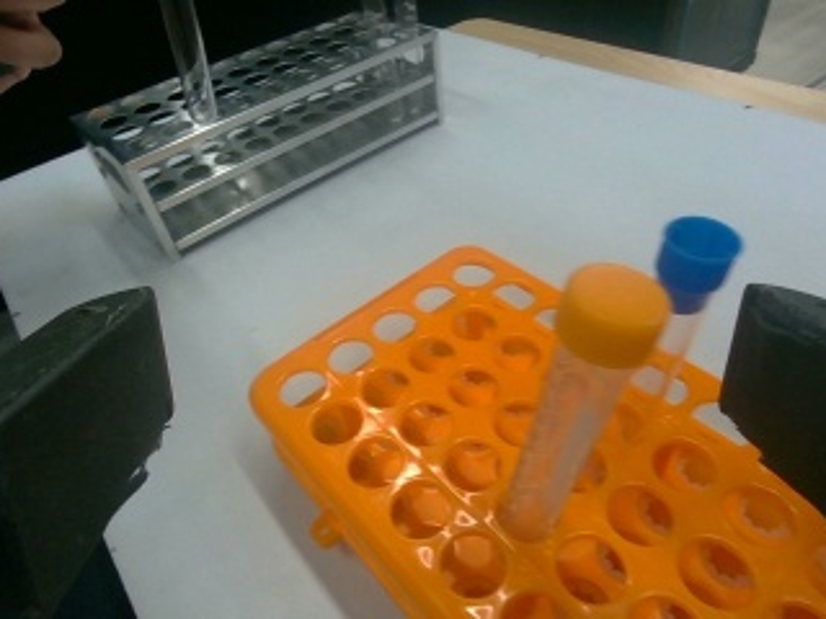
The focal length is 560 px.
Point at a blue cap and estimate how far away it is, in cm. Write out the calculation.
Location: (703, 243)
Opposite edges: (661, 247), (722, 280)
Span in the image = sqrt((722 - 661)^2 + (280 - 247)^2) = 69 px
Actual span: about 1.5 cm
Distance from the camera = focal length * actual span / span in the image = 560 * 1.5 / 69 = 12.2 cm
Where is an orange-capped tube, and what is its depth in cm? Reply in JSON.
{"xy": [613, 305], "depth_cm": 10.6}
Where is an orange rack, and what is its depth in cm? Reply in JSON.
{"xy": [396, 403], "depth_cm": 20.3}
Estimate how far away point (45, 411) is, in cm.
6.0
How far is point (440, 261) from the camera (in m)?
0.253
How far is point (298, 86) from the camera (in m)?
0.365
